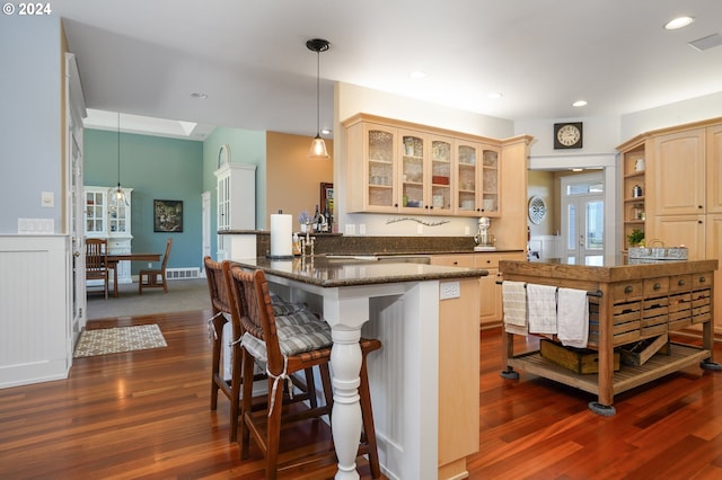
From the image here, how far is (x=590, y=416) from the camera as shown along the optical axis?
7.74 ft

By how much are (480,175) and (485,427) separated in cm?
333

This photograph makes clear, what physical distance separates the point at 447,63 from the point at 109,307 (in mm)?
5542

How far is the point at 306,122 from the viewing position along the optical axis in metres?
5.75

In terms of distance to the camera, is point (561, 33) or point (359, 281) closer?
point (359, 281)

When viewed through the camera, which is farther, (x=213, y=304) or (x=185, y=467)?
(x=213, y=304)

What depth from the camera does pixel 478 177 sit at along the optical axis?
4910mm

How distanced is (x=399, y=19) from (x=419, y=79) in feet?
3.87

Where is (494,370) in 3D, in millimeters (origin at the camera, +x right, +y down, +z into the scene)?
(1038, 1012, 3178)

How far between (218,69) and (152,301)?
404cm

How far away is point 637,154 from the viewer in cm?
506

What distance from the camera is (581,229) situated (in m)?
8.35

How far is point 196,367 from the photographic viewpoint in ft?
10.6

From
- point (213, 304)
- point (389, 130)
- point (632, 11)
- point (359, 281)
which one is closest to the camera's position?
point (359, 281)

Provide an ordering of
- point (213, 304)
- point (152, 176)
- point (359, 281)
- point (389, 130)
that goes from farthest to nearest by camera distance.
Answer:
point (152, 176), point (389, 130), point (213, 304), point (359, 281)

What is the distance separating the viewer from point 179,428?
7.24ft

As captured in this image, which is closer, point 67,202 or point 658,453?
point 658,453

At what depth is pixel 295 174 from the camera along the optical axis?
650 cm

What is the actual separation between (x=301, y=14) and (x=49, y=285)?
266cm

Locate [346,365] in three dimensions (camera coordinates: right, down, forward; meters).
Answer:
(-0.05, 0.47, 1.53)

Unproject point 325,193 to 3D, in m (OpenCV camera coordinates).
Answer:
(-0.58, -0.76, 6.66)

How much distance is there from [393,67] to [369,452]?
323cm

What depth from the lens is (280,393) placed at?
159 cm
